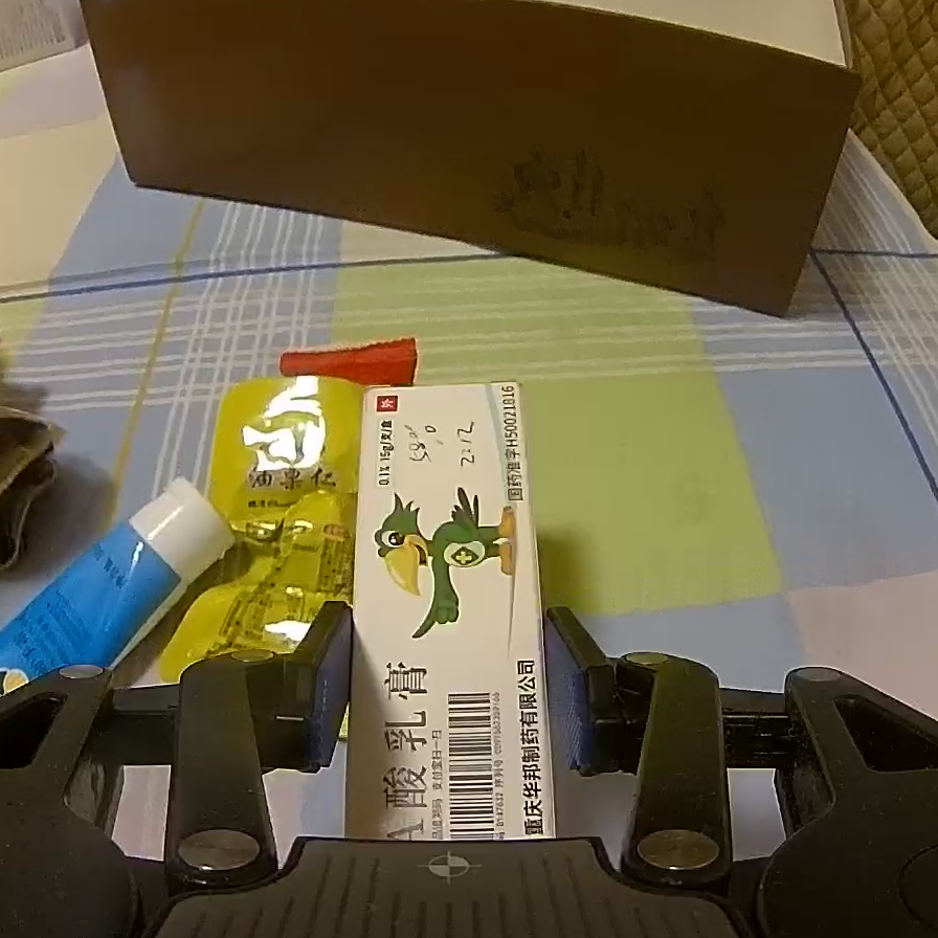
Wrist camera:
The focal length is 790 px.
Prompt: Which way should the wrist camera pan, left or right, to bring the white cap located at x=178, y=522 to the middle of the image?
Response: left

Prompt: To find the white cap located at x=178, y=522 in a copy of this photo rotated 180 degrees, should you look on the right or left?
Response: right

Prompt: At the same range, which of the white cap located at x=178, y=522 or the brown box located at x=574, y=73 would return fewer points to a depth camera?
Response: the white cap

